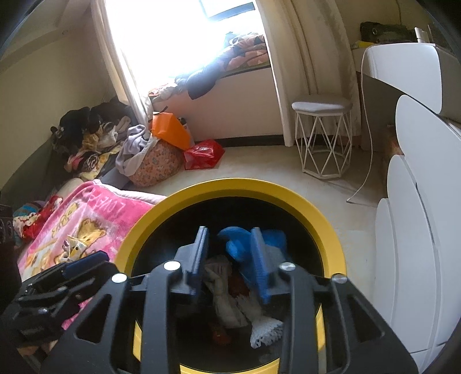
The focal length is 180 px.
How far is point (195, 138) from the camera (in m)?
1.686
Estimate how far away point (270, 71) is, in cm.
98.9
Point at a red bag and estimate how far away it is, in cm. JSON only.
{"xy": [203, 154], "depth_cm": 143.3}
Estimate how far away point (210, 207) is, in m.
0.259
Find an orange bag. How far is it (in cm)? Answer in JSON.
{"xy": [170, 129], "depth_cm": 139.5}
